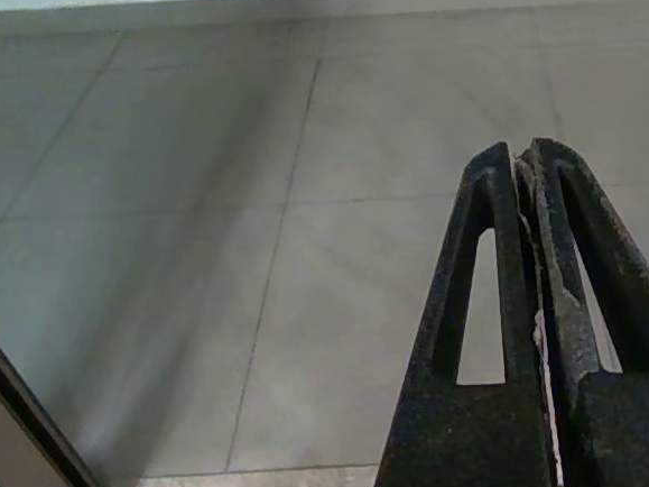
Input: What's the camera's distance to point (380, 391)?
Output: I'd estimate 120.0 cm.
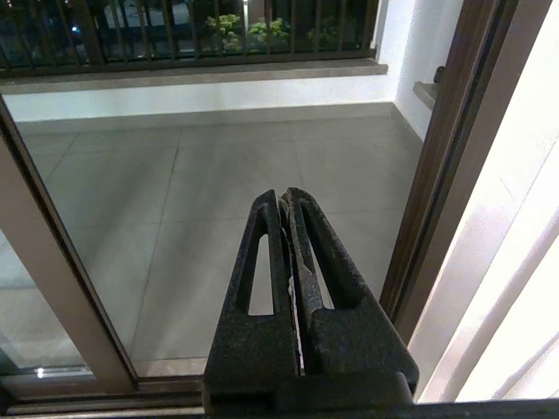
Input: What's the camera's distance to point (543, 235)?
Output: I'd estimate 37.0 cm.
